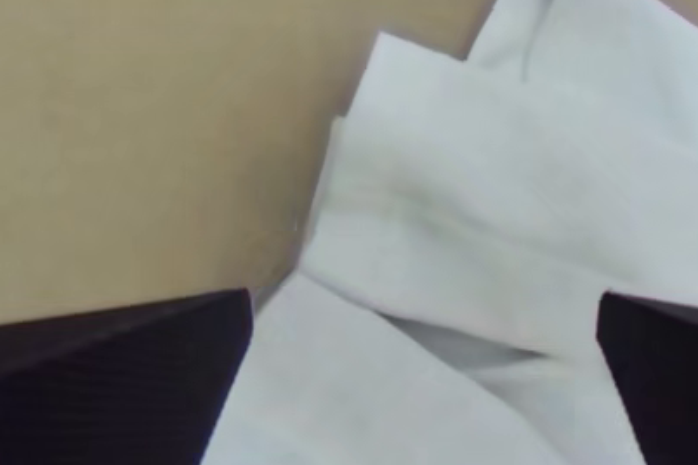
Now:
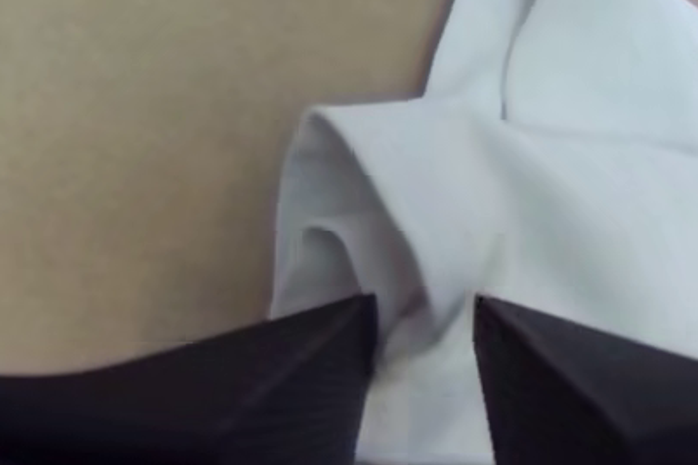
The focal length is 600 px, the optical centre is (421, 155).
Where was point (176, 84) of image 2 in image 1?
[288, 40]
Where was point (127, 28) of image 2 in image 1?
[258, 0]
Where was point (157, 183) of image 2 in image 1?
[265, 103]
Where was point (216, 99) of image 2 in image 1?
[314, 54]
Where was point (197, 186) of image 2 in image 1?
[293, 110]
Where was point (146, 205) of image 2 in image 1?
[256, 117]
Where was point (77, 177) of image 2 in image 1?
[210, 92]
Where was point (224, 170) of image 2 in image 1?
[314, 102]
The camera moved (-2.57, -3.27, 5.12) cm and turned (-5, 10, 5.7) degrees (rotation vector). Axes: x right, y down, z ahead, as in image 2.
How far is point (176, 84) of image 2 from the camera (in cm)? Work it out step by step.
Same point in image 1: (288, 40)
Lens distortion: too large to triangulate
Depth by eye ≈ 13.1 cm
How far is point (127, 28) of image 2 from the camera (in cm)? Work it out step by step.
Same point in image 1: (258, 0)
Lens distortion: too large to triangulate
Depth by eye ≈ 12.8 cm
